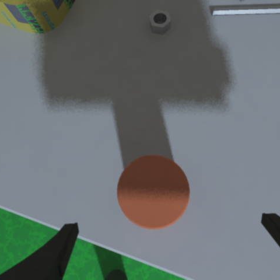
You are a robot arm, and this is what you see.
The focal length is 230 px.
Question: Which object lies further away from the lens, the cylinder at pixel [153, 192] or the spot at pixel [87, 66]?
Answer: The spot at pixel [87, 66].

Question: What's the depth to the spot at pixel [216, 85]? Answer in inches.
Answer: 6.8 inches.

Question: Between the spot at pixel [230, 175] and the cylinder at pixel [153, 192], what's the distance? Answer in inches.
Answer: 2.8 inches.

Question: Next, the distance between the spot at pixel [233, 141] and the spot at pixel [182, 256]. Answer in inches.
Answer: 3.3 inches.

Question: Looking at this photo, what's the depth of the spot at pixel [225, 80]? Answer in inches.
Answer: 6.8 inches.

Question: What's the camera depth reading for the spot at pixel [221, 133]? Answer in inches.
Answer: 6.4 inches.

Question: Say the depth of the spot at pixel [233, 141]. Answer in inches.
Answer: 6.3 inches.

